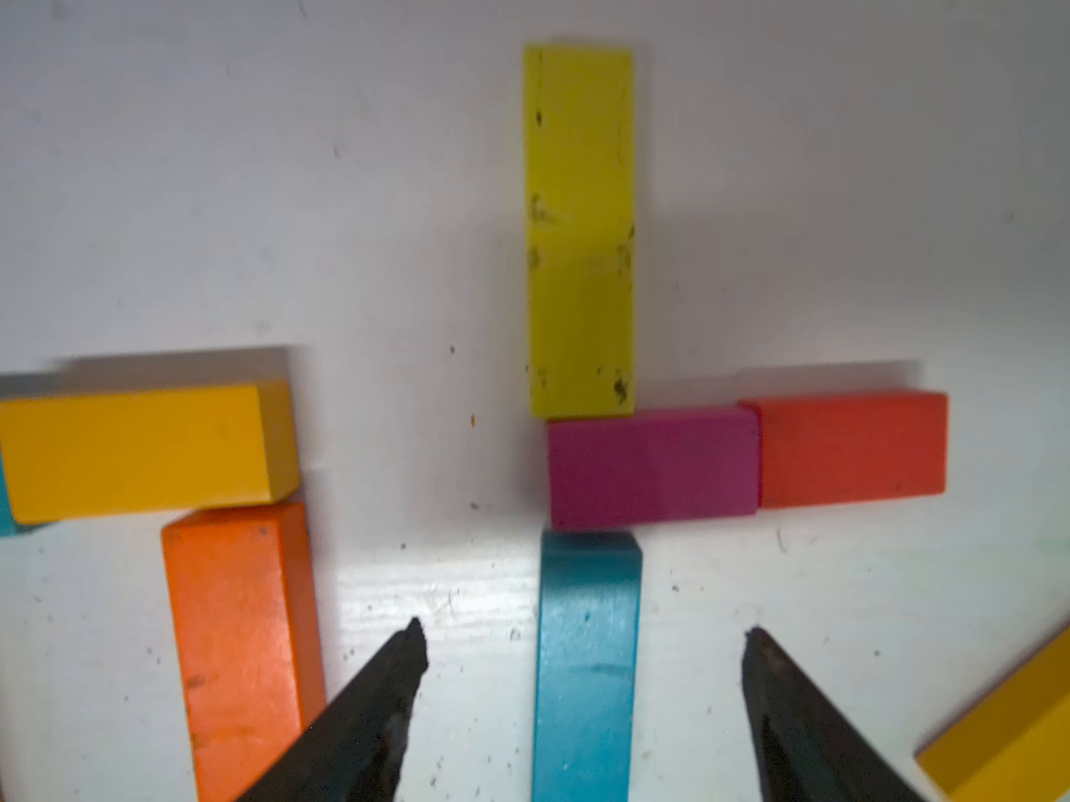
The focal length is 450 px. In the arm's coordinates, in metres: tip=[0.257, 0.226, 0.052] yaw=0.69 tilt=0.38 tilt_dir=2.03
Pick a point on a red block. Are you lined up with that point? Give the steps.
Red block: pixel (847, 449)
Where the gripper would land: (562, 583)
Error right in the picture ≈ 0.081 m
Error up in the picture ≈ 0.034 m
Picture right, in the arm's axes = (cos(yaw), sin(yaw)) = (cos(0.69), sin(0.69)) = (0.771, 0.637)
Picture up, in the arm's axes = (-sin(yaw), cos(yaw)) = (-0.637, 0.771)
Move = error right × picture right + error up × picture up = 0.081 × (0.771, 0.637) + 0.034 × (-0.637, 0.771) = (0.041, 0.078) m
Target = tip + move = (0.257, 0.226) + (0.041, 0.078) = (0.298, 0.304) m
Distance to move = √(0.041² + 0.078²) = 0.088 m
Lined up (within 0.02 m)? 0.088 ≥ 0.02, so no
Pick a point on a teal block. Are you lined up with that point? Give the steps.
Teal block: pixel (588, 625)
Where the gripper would land: (562, 583)
Error right in the picture ≈ 0.008 m
Error up in the picture ≈ -0.013 m
Picture right, in the arm's axes = (cos(yaw), sin(yaw)) = (cos(0.69), sin(0.69)) = (0.771, 0.637)
Picture up, in the arm's axes = (-sin(yaw), cos(yaw)) = (-0.637, 0.771)
Move = error right × picture right + error up × picture up = 0.008 × (0.771, 0.637) + (-0.013) × (-0.637, 0.771) = (0.014, -0.005) m
Target = tip + move = (0.257, 0.226) + (0.014, -0.005) = (0.271, 0.221) m
Distance to move = √(0.014² + (-0.005)²) = 0.015 m
Lined up (within 0.02 m)? 0.015 < 0.02, so yes
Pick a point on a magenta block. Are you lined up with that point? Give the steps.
Magenta block: pixel (668, 463)
Where the gripper would land: (562, 583)
Error right in the picture ≈ 0.029 m
Error up in the picture ≈ 0.030 m
Picture right, in the arm's axes = (cos(yaw), sin(yaw)) = (cos(0.69), sin(0.69)) = (0.771, 0.637)
Picture up, in the arm's axes = (-sin(yaw), cos(yaw)) = (-0.637, 0.771)
Move = error right × picture right + error up × picture up = 0.029 × (0.771, 0.637) + 0.030 × (-0.637, 0.771) = (0.003, 0.042) m
Target = tip + move = (0.257, 0.226) + (0.003, 0.042) = (0.260, 0.268) m
Distance to move = √(0.003² + 0.042²) = 0.042 m
Lined up (within 0.02 m)? 0.042 ≥ 0.02, so no
